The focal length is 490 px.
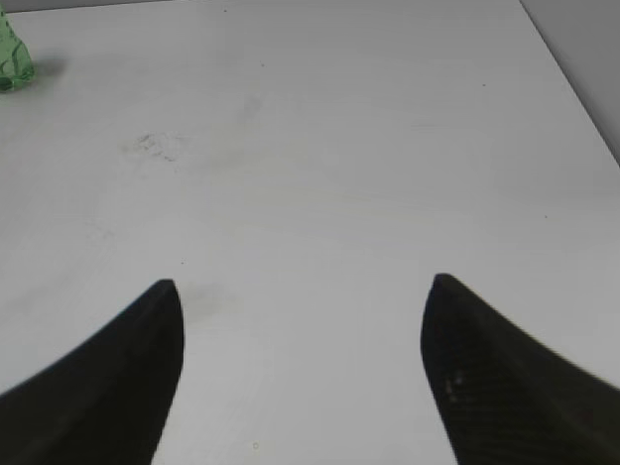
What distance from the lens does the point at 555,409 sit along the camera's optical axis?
0.070m

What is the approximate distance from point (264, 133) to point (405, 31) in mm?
223

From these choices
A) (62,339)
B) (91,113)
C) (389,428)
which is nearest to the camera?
(389,428)

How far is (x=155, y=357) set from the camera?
0.099 meters

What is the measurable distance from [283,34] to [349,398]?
0.418m

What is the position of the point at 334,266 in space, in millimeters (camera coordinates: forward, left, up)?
(379, -19, -26)

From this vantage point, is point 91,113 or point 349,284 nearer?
point 349,284

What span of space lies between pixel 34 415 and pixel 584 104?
21.64 inches

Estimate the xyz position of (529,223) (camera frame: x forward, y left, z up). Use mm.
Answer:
(396, -177, 7)

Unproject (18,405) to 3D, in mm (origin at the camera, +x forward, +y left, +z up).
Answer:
(69, 41, -24)

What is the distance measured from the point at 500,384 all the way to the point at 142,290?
0.329 m

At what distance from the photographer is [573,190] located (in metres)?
0.414

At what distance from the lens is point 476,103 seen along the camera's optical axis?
480mm

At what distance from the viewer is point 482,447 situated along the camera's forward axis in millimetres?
93

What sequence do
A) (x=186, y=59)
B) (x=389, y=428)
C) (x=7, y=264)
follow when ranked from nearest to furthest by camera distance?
(x=389, y=428) → (x=7, y=264) → (x=186, y=59)

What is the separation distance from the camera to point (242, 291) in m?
0.369

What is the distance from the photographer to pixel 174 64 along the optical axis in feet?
1.753

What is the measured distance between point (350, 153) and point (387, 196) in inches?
2.38

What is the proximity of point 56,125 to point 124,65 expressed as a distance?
10.5cm

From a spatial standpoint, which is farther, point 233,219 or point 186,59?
point 186,59

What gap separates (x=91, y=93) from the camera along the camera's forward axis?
1.671 feet

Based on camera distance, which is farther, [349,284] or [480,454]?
[349,284]

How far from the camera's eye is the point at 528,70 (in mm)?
507
